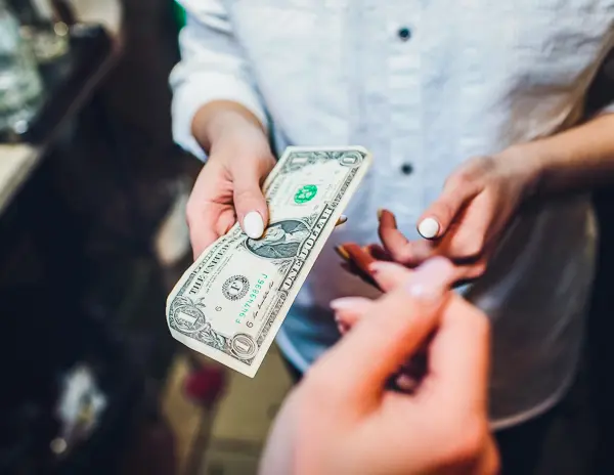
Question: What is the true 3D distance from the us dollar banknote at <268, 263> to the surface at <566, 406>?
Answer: ~29.1 cm.

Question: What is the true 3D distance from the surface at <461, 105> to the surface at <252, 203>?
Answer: ~13.5 cm.

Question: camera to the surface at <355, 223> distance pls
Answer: ~63.4 cm.

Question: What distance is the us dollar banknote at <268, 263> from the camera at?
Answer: ~57.0 cm.

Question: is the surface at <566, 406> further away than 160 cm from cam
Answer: No.

